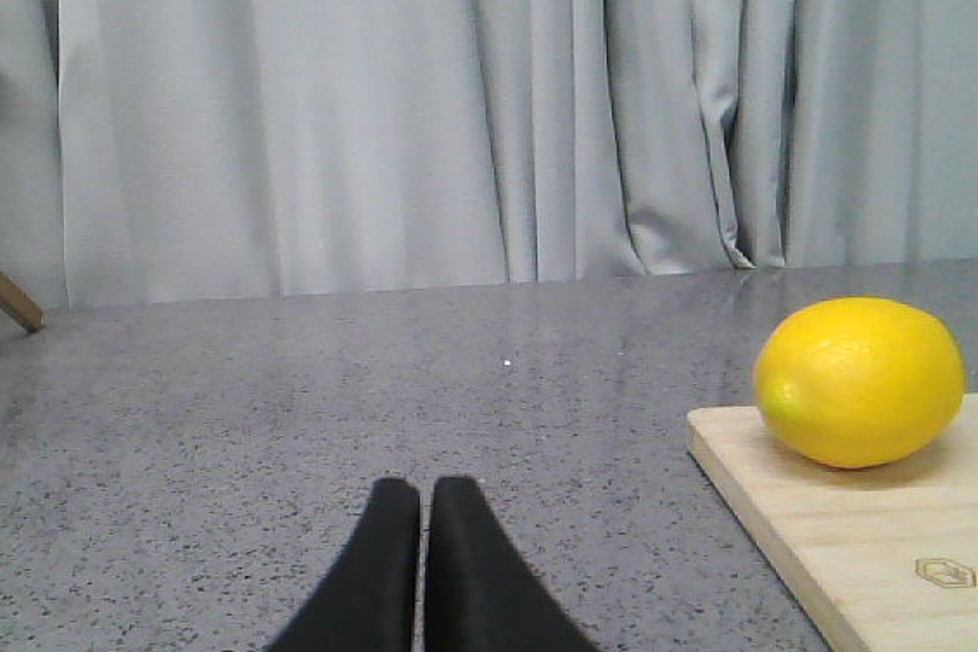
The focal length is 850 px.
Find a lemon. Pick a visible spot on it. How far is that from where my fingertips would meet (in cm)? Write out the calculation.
Where the fingertips would meet: pixel (423, 538), depth ~ 11.6 cm
Lemon: pixel (861, 374), depth ~ 30.5 cm
Forward = object depth - fingertip depth = 30.5 - 11.6 = 18.9 cm
Right of the fingertips ~ 15.5 cm
Down from the fingertips ~ -0.5 cm
Distance = sqrt(forward**2 + right**2 + down**2) = sqrt(18.9**2 + 15.5**2 + (-0.5)**2) = 24.4 cm
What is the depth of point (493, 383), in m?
0.499
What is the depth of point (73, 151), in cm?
69.4
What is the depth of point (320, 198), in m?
0.712
